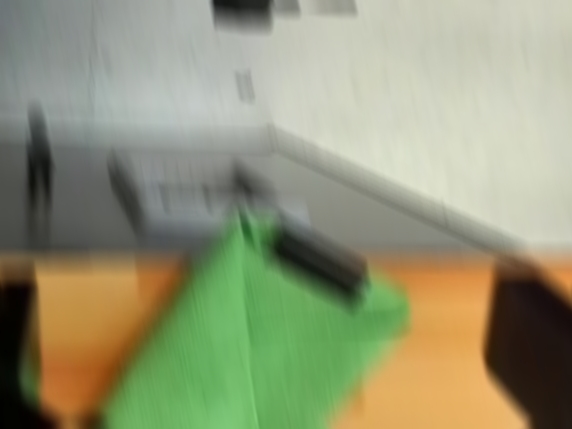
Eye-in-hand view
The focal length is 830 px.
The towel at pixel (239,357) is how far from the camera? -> 38.6 centimeters.
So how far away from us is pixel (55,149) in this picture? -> 79.4 centimeters.
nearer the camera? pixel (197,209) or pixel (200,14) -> Pixel (197,209).
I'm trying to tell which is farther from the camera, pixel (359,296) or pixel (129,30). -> Pixel (129,30).
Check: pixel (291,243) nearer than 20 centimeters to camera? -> No.
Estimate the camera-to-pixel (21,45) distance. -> 89.4 centimeters.
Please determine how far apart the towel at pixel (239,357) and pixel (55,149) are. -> 47.5 centimeters.
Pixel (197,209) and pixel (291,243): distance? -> 12.2 centimeters.
